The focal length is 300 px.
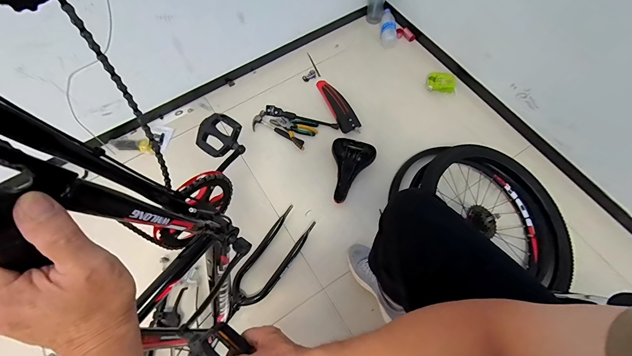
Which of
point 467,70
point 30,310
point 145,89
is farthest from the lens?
point 467,70

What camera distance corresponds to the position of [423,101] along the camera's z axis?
124.7 centimetres

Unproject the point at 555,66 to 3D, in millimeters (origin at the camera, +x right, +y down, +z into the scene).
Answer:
(752, -351, 935)

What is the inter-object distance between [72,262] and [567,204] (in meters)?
1.288

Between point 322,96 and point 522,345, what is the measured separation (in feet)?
3.504

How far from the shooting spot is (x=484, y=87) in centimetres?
117.4

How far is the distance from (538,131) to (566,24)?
351 millimetres

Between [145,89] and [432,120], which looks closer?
[145,89]

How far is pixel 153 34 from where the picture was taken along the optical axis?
936 millimetres

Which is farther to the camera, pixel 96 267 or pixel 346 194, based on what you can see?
pixel 346 194

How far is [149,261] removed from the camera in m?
0.941

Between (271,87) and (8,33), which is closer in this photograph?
(8,33)

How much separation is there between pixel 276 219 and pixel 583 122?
1047 millimetres

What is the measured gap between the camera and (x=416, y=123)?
125.9cm

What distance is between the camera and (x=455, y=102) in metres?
1.192

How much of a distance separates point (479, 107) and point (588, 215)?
514 mm

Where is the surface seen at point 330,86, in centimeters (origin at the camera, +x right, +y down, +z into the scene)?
(5.6, -36.7, 119.0)

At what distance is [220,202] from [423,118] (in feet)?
3.130

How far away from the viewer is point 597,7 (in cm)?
76.2

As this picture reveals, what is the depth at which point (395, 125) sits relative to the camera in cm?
129.5

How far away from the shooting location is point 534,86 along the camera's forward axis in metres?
1.018

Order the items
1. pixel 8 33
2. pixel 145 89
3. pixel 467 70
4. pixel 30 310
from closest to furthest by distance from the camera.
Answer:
pixel 30 310 → pixel 8 33 → pixel 145 89 → pixel 467 70

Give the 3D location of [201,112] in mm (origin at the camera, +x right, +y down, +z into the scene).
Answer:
(-465, -266, 1208)
